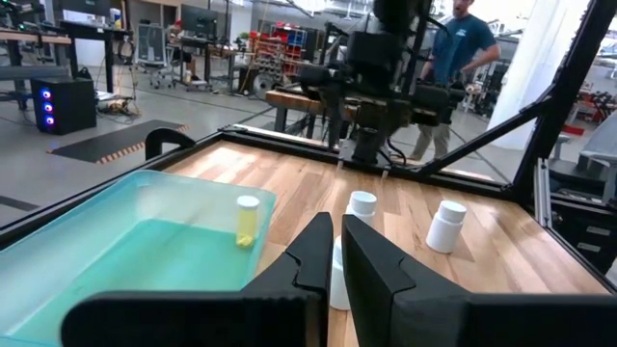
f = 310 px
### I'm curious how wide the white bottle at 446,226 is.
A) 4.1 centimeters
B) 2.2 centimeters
A) 4.1 centimeters

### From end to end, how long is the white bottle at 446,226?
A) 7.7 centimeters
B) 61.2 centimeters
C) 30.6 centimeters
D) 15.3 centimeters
A) 7.7 centimeters

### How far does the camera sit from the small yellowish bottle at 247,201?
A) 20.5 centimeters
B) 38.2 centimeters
B) 38.2 centimeters

